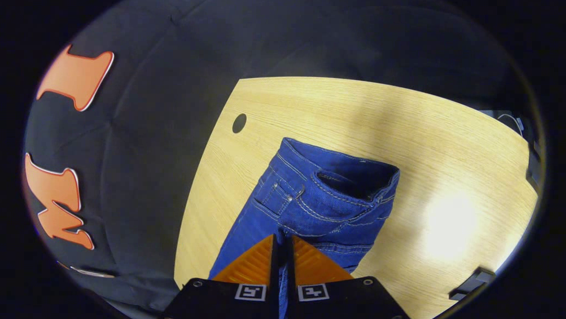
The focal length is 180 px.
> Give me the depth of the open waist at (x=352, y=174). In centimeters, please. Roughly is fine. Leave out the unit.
19
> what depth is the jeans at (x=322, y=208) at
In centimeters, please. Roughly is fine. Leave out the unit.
13
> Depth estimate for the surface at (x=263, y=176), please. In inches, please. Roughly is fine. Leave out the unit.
12
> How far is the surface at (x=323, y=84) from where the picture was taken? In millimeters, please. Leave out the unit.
269
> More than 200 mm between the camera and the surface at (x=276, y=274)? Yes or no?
No
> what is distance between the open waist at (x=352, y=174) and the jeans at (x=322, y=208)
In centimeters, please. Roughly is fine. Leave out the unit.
8
